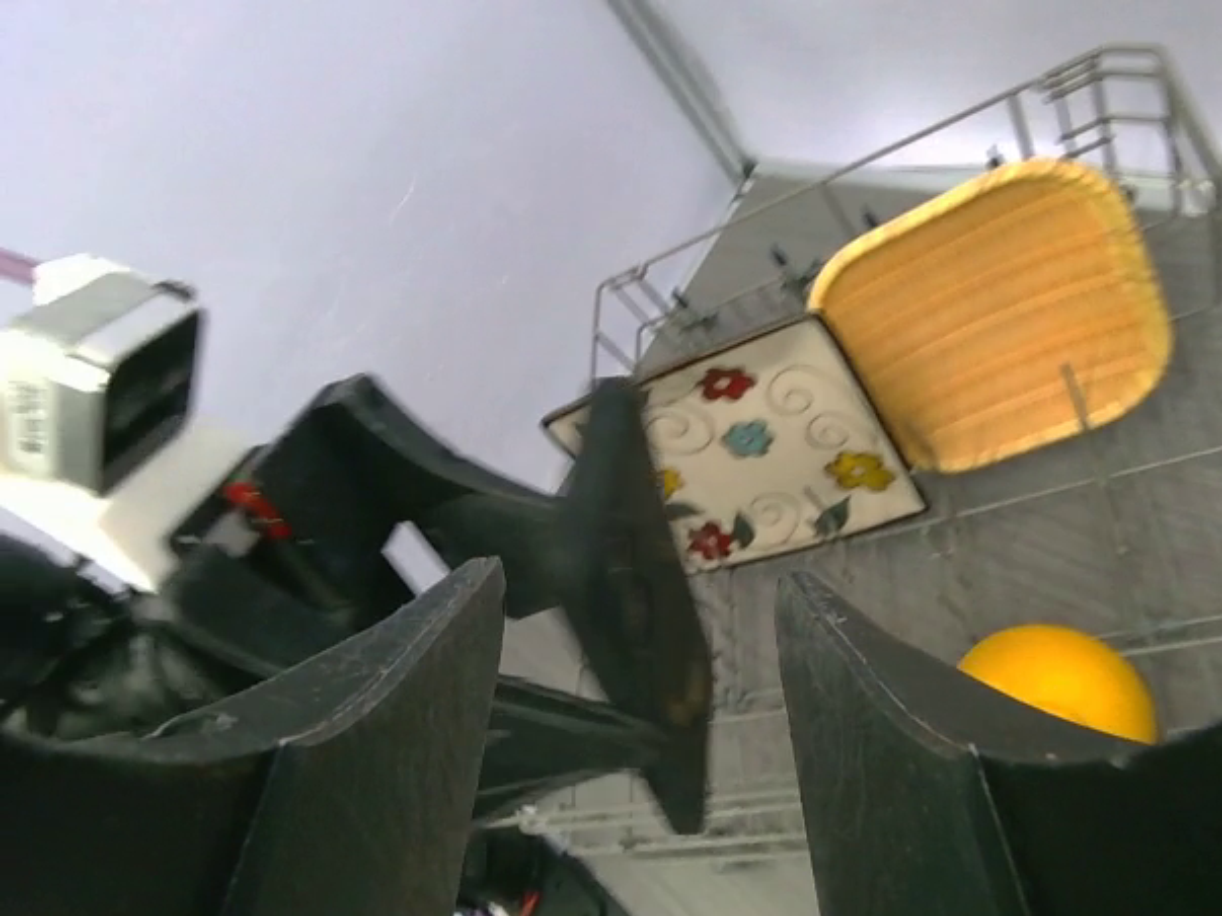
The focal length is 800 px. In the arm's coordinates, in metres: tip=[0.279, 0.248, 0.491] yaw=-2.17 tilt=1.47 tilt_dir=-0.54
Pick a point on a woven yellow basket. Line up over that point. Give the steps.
Woven yellow basket: pixel (998, 315)
Going straight down, the gripper lands at: (1073, 870)
Gap right in the picture ≈ 0.060 m (as if seen from straight overhead; perspective puts the point's pixel left of the landing spot)
Gap up in the picture ≈ 0.307 m
Picture right, in the arm's axes = (cos(yaw), sin(yaw)) = (cos(-2.17), sin(-2.17)) = (-0.564, -0.826)
Picture up, in the arm's axes = (-sin(yaw), cos(yaw)) = (0.826, -0.564)
Move = gap right × picture right + gap up × picture up = 0.060 × (-0.564, -0.826) + 0.307 × (0.826, -0.564) = (0.220, -0.223) m
Target = tip + move = (0.279, 0.248) + (0.220, -0.223) = (0.499, 0.025) m
Length of the move = √(0.220² + (-0.223)²) = 0.313 m
Lined up before the move (within 0.02 m)? 0.313 ≥ 0.02, so no
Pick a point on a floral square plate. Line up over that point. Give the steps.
Floral square plate: pixel (777, 456)
Going straight down, the gripper lands at: (1073, 870)
Gap right in the picture ≈ -0.102 m
Gap up in the picture ≈ 0.258 m
Picture right, in the arm's axes = (cos(yaw), sin(yaw)) = (cos(-2.17), sin(-2.17)) = (-0.564, -0.826)
Picture up, in the arm's axes = (-sin(yaw), cos(yaw)) = (0.826, -0.564)
Move = gap right × picture right + gap up × picture up = -0.102 × (-0.564, -0.826) + 0.258 × (0.826, -0.564) = (0.271, -0.061) m
Target = tip + move = (0.279, 0.248) + (0.271, -0.061) = (0.550, 0.187) m
Length of the move = √(0.271² + (-0.061)²) = 0.278 m
Lined up before the move (within 0.02 m)? 0.278 ≥ 0.02, so no
